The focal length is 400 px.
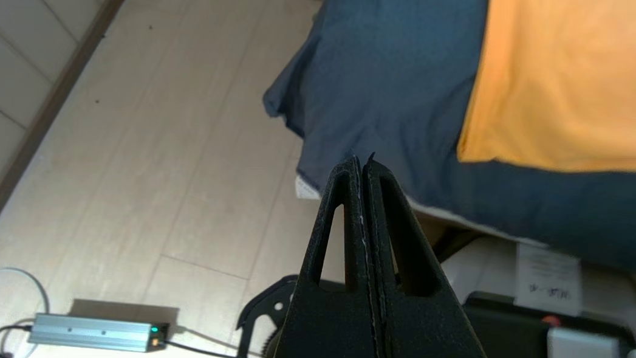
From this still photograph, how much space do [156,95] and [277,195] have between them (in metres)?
0.44

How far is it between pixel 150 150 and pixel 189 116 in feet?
0.43

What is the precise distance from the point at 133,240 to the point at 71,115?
394 millimetres

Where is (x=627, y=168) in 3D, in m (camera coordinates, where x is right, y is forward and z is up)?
(0.291, 0.361, 0.010)

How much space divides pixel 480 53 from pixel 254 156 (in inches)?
27.96

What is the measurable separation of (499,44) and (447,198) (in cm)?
21.1

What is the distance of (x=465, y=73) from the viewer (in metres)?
0.38

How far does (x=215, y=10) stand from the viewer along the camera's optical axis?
3.748ft

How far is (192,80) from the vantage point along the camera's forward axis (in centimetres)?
107.6

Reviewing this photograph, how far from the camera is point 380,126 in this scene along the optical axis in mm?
428

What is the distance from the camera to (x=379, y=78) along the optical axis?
39.5 cm

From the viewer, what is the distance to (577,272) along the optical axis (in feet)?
1.98

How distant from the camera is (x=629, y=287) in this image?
0.59 metres

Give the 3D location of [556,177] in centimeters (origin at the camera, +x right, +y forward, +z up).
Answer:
(26.4, 43.0, 0.1)

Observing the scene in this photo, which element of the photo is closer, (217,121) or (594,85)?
(594,85)

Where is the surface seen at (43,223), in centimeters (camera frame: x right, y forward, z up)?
(-66.1, 96.0, -10.9)

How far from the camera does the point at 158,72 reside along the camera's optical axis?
3.562 feet

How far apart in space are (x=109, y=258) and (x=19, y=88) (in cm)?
45.5

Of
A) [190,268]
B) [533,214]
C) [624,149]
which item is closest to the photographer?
[624,149]

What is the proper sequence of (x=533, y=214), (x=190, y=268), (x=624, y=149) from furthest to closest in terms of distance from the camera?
(x=190, y=268) → (x=533, y=214) → (x=624, y=149)

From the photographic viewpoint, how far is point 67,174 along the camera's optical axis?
3.278 ft

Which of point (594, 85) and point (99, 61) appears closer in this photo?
point (594, 85)

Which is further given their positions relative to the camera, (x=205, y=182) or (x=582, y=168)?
(x=205, y=182)
